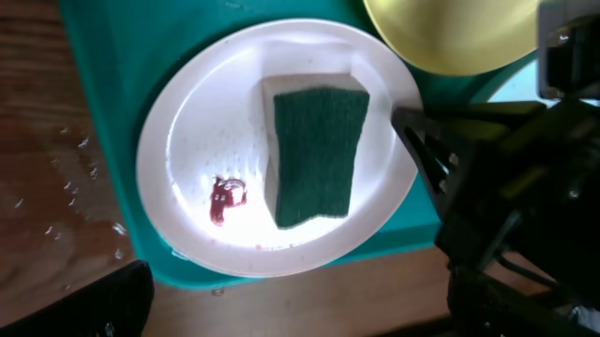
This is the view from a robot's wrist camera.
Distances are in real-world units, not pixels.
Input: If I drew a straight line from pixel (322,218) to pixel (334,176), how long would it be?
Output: 6.9 centimeters
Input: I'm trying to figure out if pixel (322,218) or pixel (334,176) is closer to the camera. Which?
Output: Pixel (334,176)
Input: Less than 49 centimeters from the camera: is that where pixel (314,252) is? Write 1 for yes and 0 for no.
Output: 1
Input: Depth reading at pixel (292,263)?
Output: 25.4 centimeters
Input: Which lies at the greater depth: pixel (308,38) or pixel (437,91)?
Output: Pixel (437,91)
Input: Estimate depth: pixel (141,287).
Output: 8.9 centimeters
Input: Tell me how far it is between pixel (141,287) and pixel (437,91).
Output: 21.7 centimeters
